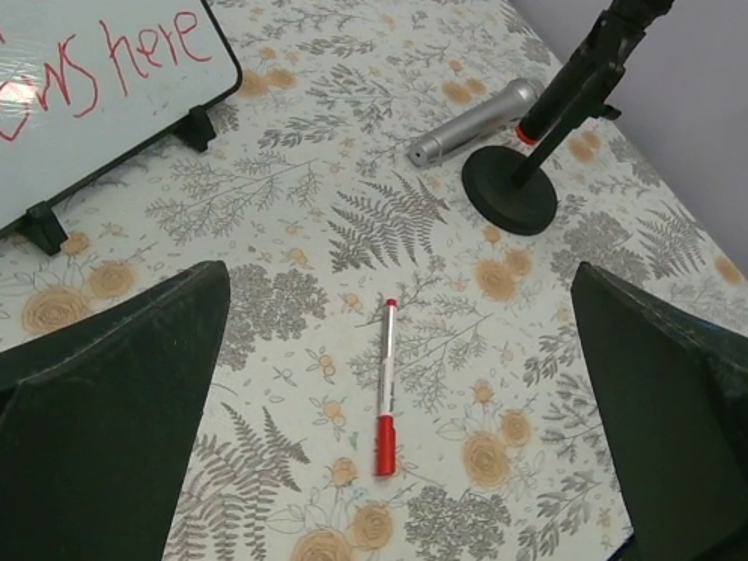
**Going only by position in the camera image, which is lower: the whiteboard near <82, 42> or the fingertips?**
the fingertips

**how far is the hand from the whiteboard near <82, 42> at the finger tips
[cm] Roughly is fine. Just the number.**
40

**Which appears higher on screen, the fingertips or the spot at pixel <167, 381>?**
the fingertips

